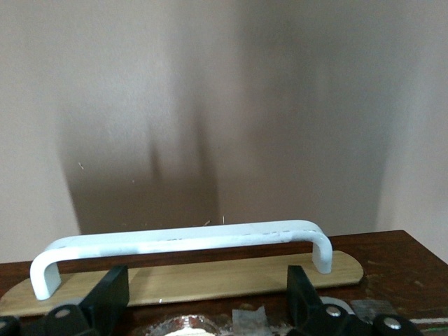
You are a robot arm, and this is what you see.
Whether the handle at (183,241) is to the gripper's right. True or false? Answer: false
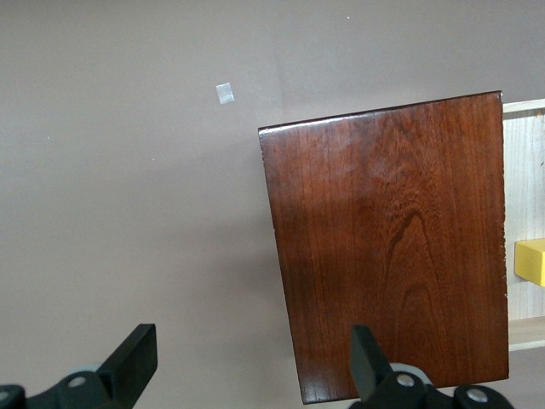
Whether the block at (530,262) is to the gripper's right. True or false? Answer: true
